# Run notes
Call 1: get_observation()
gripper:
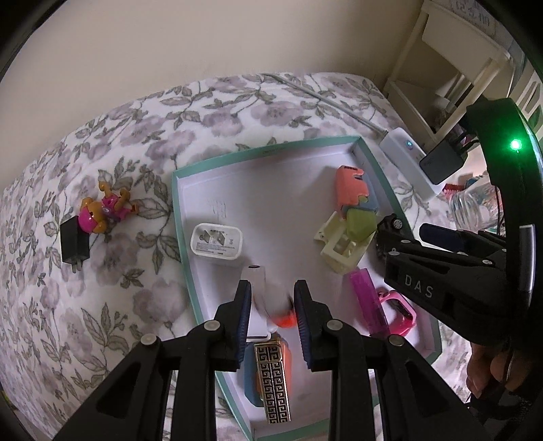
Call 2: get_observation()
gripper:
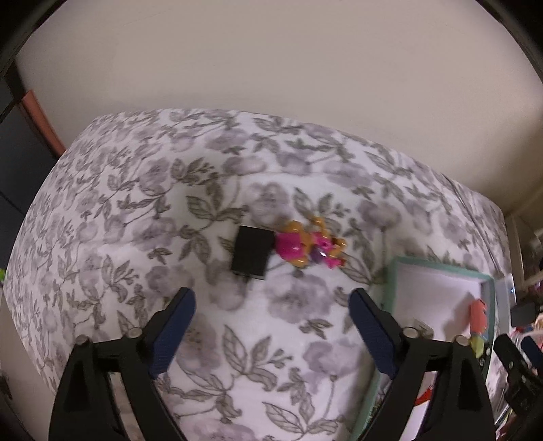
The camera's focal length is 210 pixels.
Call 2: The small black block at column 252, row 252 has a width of 41 millimeters.
